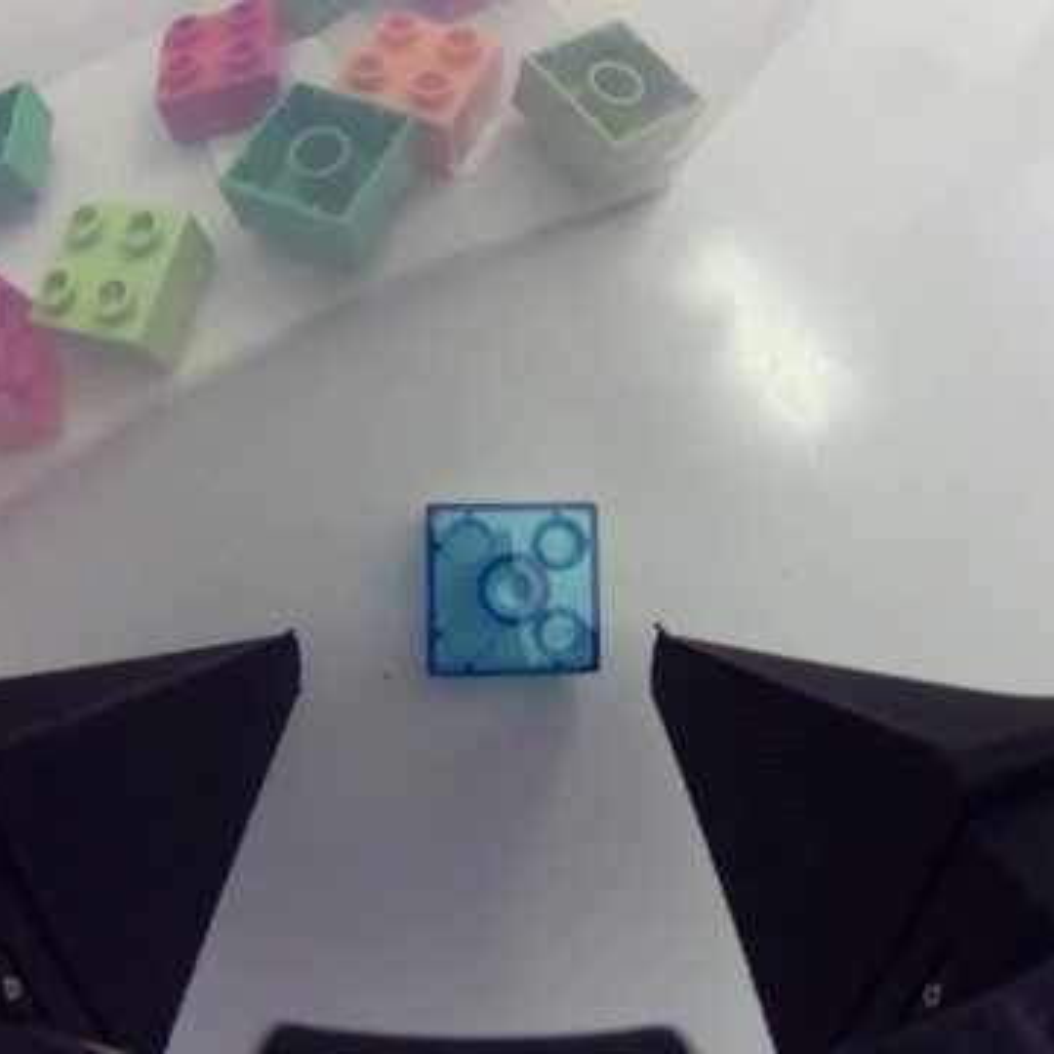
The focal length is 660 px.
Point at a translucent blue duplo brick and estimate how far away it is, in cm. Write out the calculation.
Location: (513, 589)
Edge pixels: (425, 589), (598, 589)
Size in the image = 598 - 425 = 173 px
Real size ~ 3.1 cm
Depth = focal length * real size / size in the image = 660 * 3.1 / 173 = 11.8 cm
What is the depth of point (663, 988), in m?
0.120
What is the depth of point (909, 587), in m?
0.137
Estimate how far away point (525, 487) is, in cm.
13.8
